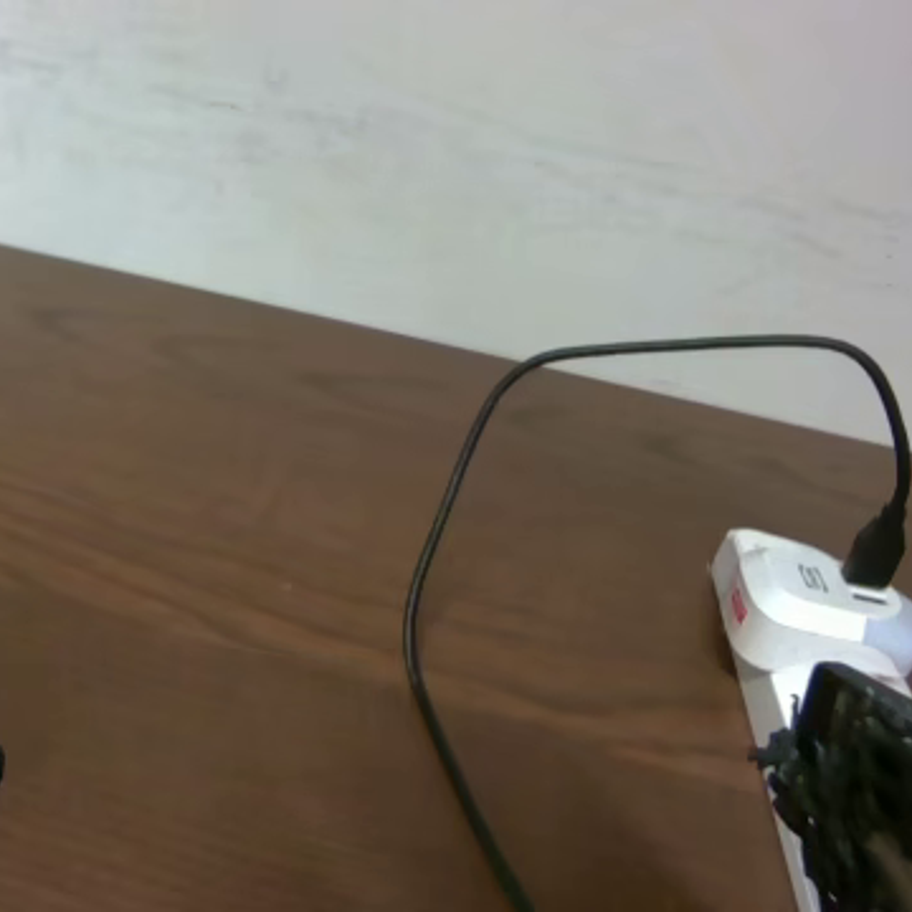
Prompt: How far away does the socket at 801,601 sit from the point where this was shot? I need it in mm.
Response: Judging by eye, the socket at 801,601 is 321mm from the camera.

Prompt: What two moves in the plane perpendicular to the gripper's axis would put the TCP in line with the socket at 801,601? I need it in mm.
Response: In gripper coordinates, pointing the fingers straight at the socket at 801,601 calls for a shift of 170mm right and 116mm down.

